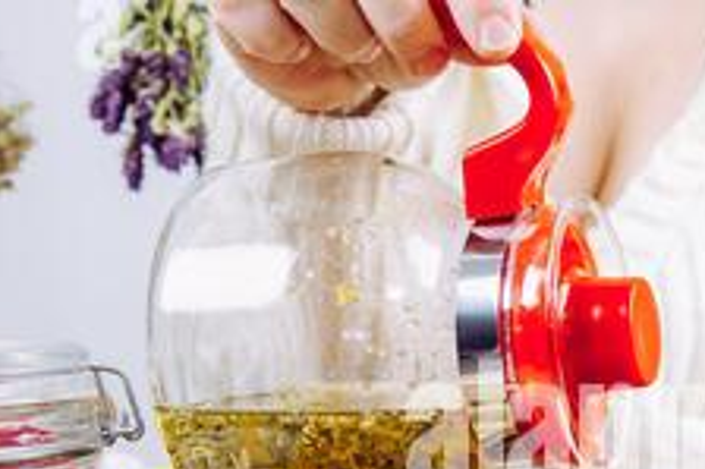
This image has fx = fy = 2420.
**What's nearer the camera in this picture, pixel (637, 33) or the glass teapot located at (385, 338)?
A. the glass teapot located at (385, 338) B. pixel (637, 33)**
A. the glass teapot located at (385, 338)

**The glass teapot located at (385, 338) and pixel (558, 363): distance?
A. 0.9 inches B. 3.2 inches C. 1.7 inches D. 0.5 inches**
B. 3.2 inches

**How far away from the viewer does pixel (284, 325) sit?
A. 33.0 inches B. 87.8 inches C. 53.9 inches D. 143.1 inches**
A. 33.0 inches

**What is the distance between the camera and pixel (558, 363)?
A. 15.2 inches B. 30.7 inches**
B. 30.7 inches

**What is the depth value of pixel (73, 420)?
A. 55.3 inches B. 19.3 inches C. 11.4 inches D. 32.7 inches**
D. 32.7 inches

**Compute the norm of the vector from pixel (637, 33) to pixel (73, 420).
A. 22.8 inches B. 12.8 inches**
A. 22.8 inches

